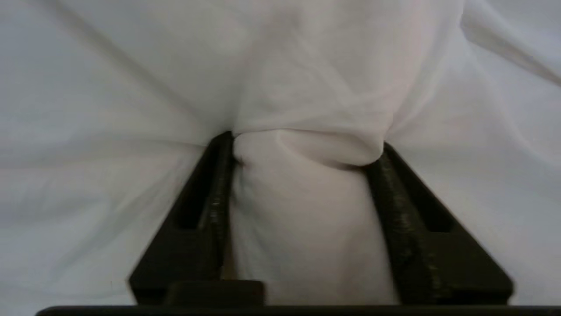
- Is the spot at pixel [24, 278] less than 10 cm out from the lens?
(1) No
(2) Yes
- (1)
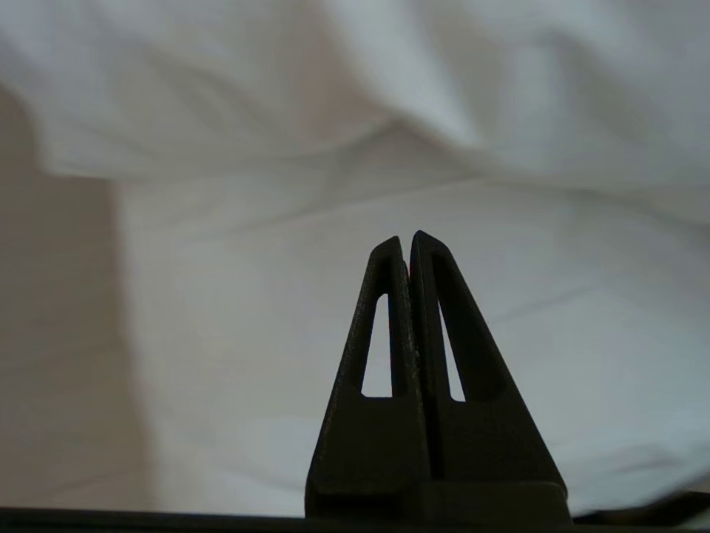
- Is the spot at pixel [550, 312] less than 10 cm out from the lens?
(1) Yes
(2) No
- (2)
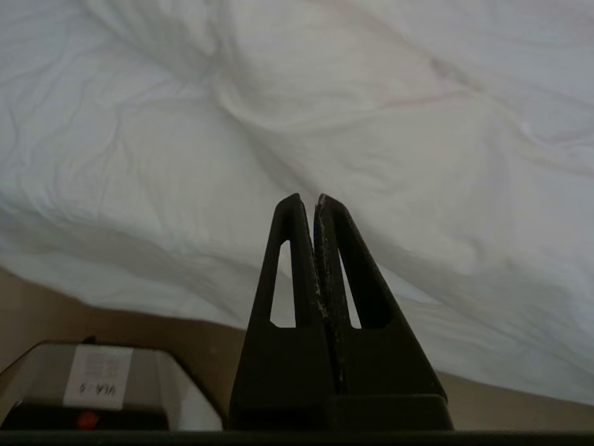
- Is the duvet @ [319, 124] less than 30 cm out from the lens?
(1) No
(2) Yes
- (1)
